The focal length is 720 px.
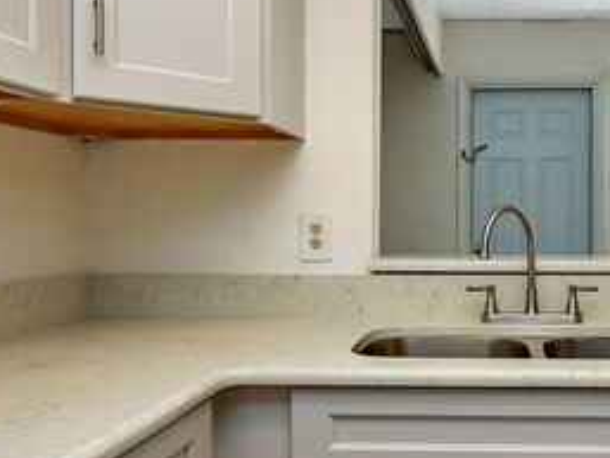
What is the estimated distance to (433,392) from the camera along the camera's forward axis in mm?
1217

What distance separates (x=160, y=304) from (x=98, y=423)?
100 centimetres

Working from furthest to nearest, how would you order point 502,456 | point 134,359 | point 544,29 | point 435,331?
point 544,29 → point 435,331 → point 134,359 → point 502,456

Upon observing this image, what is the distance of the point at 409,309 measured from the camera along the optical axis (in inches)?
70.7

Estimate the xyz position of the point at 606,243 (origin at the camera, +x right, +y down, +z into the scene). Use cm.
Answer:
(176, 8, 392)

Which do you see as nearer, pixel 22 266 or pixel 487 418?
pixel 487 418

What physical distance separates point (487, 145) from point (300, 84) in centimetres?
256

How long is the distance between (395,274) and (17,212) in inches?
33.9

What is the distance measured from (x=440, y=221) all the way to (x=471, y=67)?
0.95 metres

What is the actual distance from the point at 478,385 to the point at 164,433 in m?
0.49

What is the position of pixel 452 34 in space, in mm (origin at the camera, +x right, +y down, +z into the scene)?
(894, -1167, 4226)

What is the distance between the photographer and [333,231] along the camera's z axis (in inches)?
74.0

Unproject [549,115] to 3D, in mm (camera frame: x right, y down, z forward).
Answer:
(1482, -694, 4147)

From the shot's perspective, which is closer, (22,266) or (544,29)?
(22,266)

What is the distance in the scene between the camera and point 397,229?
426cm

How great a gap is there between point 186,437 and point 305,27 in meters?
1.11

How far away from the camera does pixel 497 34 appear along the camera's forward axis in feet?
13.7

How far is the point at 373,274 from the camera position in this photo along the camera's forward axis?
6.04ft

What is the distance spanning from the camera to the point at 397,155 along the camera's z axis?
14.0 ft

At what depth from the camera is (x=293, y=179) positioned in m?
1.92

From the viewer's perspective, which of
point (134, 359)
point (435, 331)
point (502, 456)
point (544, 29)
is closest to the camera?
point (502, 456)

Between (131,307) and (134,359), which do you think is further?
(131,307)

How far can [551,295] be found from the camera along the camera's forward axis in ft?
5.66
